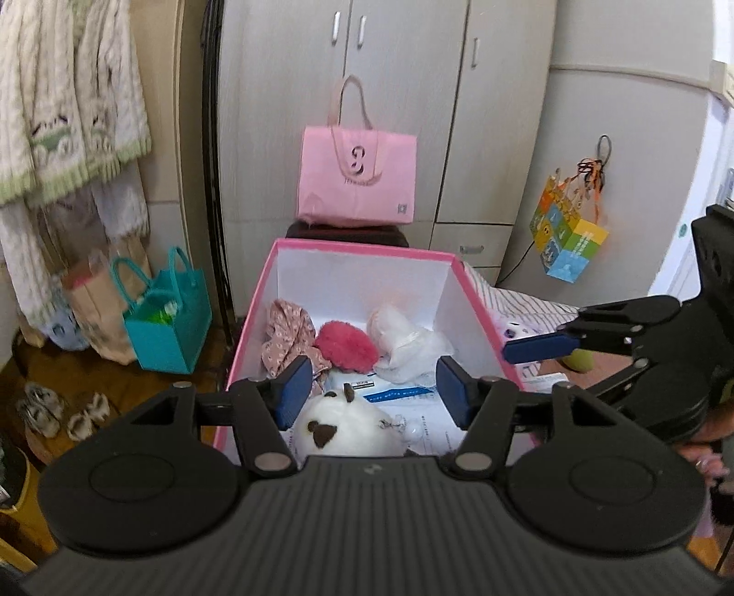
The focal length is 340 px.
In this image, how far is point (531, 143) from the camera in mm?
1038

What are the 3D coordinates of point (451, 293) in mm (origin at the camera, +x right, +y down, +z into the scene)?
(90, 12, 373)

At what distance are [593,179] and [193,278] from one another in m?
1.18

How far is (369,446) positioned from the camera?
0.715 ft

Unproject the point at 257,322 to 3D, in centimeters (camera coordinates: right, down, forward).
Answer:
(-9.4, 3.2, 27.5)

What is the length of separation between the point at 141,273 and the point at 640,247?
1.39 m

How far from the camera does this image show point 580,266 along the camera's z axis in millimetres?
809

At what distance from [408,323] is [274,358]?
5.12 inches

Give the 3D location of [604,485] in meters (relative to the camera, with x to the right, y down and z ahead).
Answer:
(0.044, 0.038, 0.045)

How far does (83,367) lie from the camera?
0.94 meters

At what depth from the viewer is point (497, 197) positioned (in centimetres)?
113.7

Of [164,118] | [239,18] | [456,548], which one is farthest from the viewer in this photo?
[164,118]

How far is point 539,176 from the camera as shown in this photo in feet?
3.52

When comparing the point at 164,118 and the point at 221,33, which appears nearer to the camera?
the point at 221,33

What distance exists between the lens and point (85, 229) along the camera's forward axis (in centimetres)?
92.2

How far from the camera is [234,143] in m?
0.85

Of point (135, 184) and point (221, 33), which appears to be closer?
point (221, 33)

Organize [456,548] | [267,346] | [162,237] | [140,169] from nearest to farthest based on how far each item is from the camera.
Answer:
[456,548] < [267,346] < [140,169] < [162,237]

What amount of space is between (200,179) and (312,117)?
50.1cm

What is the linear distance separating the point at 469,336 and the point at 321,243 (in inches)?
7.07

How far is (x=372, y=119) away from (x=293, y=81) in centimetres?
25.2

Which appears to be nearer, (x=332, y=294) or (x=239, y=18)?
(x=332, y=294)

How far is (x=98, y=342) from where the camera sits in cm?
80.9
